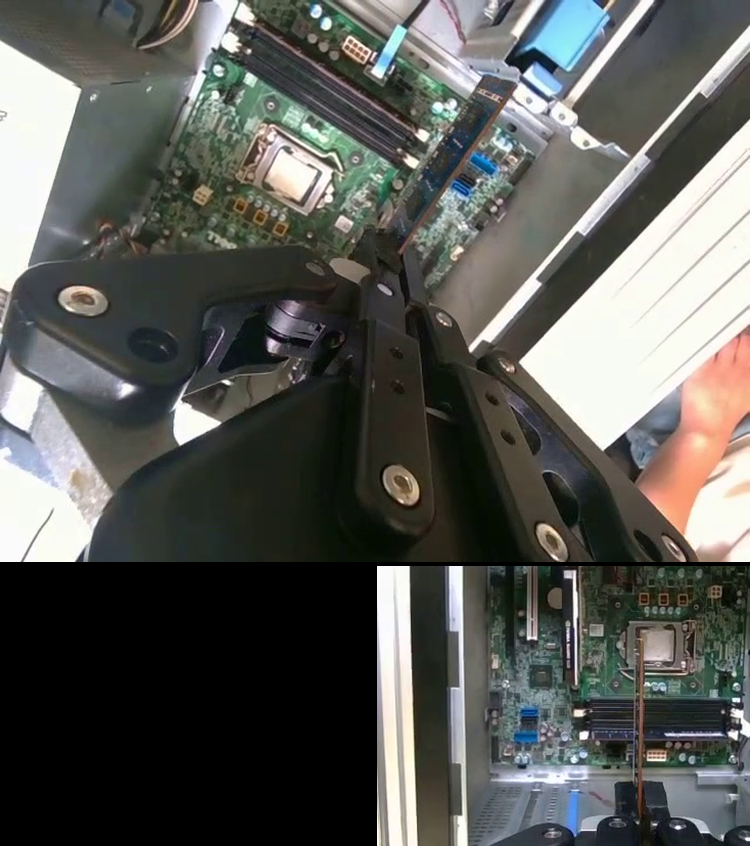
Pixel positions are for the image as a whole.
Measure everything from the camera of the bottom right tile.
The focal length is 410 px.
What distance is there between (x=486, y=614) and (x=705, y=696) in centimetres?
22.3

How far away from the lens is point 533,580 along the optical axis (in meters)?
0.36

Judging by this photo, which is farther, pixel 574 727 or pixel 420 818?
pixel 574 727

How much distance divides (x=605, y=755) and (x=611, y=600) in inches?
5.92

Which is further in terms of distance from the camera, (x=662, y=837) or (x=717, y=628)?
(x=717, y=628)

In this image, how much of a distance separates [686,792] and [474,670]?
0.808 ft

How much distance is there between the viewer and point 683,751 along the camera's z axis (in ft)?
1.28

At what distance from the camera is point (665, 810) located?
5.41 inches

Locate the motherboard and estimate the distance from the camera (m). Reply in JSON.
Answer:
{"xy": [615, 607], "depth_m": 0.374}

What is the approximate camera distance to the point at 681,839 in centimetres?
10.8

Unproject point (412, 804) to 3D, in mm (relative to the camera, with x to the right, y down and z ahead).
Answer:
(-152, 99, 434)

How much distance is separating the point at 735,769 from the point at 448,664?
0.31m

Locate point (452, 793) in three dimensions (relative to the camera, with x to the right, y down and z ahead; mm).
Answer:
(-65, 51, 250)

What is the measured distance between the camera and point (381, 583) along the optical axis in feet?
1.29

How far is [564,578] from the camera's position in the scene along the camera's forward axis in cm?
30.7

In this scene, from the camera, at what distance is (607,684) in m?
0.39

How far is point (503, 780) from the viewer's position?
0.42m
